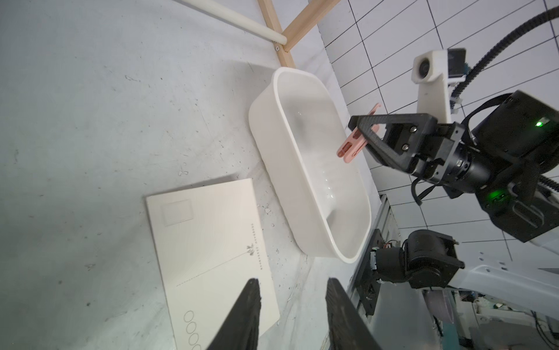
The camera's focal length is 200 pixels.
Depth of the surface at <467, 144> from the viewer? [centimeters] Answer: 24.2 cm
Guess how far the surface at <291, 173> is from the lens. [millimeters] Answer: 224 mm
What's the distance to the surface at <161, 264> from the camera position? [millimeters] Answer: 144 mm
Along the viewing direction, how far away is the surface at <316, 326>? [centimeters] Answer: 6.4 cm
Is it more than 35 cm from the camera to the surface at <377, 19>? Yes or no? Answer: Yes
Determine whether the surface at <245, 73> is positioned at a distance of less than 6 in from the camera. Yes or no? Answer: No
